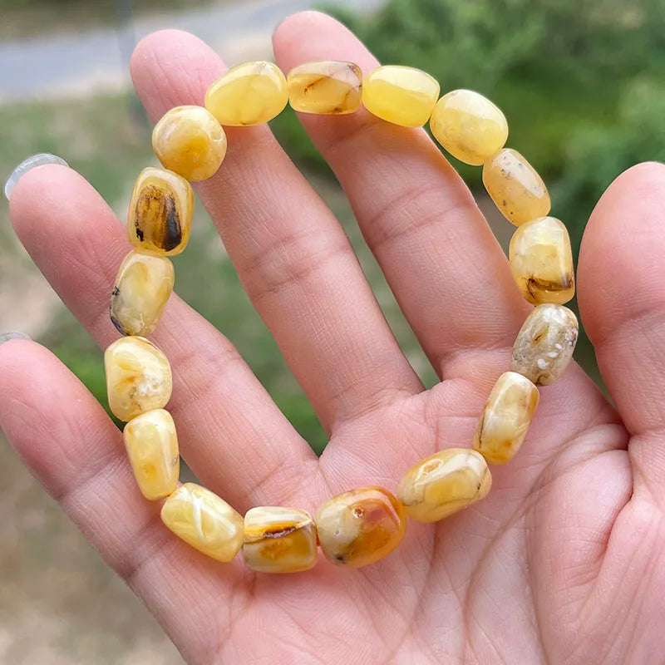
Input: does the camera sit more than 15 in from the tumbled stone bead located at [505, 418]
Output: no
Input: What depth does the camera see the yellow amber bead located at [444, 484] at in inches?
Output: roughly 6.9 in
Input: Give me the direct distance from the yellow amber bead located at [444, 484] to the tumbled stone bead located at [505, 418]. Use inches.
Output: roughly 0.5 in
Input: distance from camera to the point at [114, 230] in inches?
Output: roughly 7.4 in
